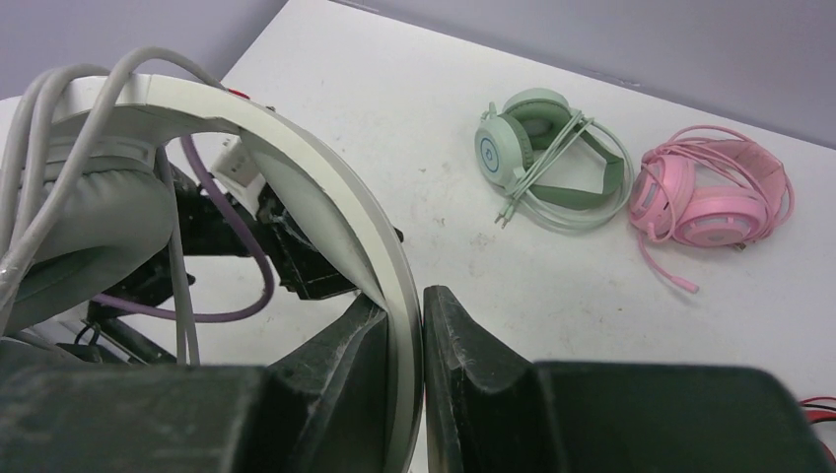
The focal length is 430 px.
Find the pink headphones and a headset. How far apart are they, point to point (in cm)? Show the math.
Pink headphones: pixel (718, 216), depth ≈ 50.4 cm
Headset: pixel (538, 125), depth ≈ 61.5 cm
Offset in the image plane ≈ 22.8 cm
Depth offset = 61.5 - 50.4 = 11.1 cm
Total distance = sqrt(offset in the image plane^2 + depth offset^2) = sqrt(22.8^2 + 11.1^2) = 25.4 cm
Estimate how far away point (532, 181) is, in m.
0.579
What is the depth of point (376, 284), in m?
0.115
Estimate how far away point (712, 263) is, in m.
0.572
